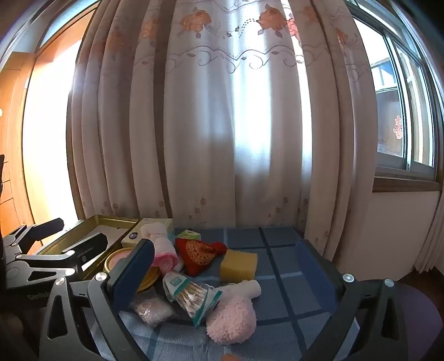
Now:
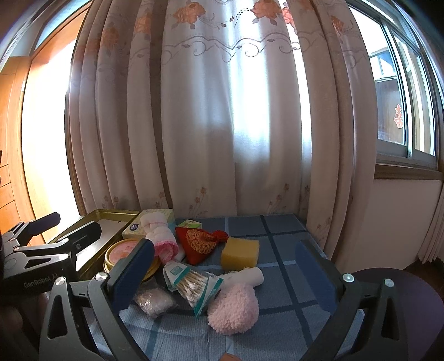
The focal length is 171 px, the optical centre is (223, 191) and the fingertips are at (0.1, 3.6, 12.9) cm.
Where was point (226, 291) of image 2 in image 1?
[224, 303]
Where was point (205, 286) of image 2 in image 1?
[205, 298]
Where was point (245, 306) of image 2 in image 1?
[244, 318]
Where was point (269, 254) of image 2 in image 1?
[267, 267]
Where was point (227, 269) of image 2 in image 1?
[226, 281]
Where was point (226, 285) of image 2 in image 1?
[225, 297]
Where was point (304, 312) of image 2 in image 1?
[299, 323]
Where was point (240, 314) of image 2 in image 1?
[238, 325]
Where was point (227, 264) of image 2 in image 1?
[225, 276]
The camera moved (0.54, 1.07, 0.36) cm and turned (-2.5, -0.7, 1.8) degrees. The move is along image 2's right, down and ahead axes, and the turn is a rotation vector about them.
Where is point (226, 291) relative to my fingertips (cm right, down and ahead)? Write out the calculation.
Match in image 1: (224, 303)
Lens distortion: too large to triangulate
Depth ≈ 20.0 cm
Right of the camera ≈ 0.3 cm
Down from the camera ≈ 13.5 cm
From the fingertips = (right, down, depth) − fingertips = (0.3, 13.5, 20.0) − (0.1, 3.6, 12.9) = (0.2, 9.9, 7.1) cm
Would the fingertips close on that exact spot? no
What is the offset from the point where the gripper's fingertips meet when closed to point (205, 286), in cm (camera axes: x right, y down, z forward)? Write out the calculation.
Match in image 1: (205, 298)
Lens distortion: too large to triangulate
Depth ≈ 20.1 cm
Right of the camera ≈ -2.4 cm
Down from the camera ≈ 12.8 cm
From the fingertips = (right, down, depth) − fingertips = (-2.4, 12.8, 20.1) − (0.1, 3.6, 12.9) = (-2.5, 9.2, 7.2) cm
Would the fingertips close on that exact spot? no
